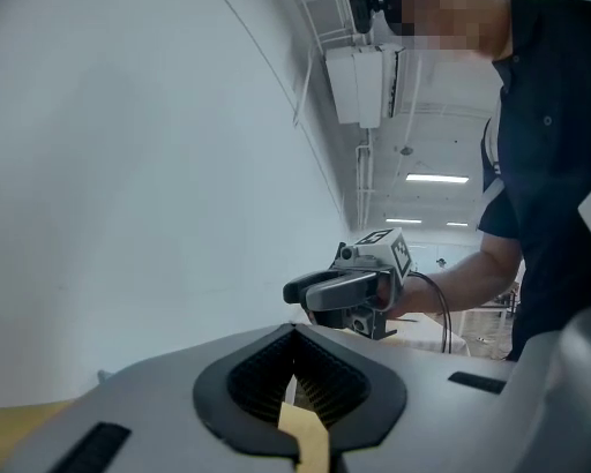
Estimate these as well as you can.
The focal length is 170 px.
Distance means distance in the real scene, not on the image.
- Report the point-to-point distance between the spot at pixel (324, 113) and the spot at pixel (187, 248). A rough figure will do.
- approx. 2.5 metres
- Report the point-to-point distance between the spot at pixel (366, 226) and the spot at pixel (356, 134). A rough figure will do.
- approx. 4.0 metres
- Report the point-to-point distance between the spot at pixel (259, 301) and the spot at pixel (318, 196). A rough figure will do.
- approx. 1.3 metres
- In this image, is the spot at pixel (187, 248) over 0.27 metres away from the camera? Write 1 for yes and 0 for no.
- 1
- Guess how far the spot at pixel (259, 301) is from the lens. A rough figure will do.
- approx. 0.8 metres
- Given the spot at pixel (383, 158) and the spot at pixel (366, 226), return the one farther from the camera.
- the spot at pixel (366, 226)
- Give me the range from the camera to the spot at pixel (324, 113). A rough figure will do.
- approx. 2.1 metres
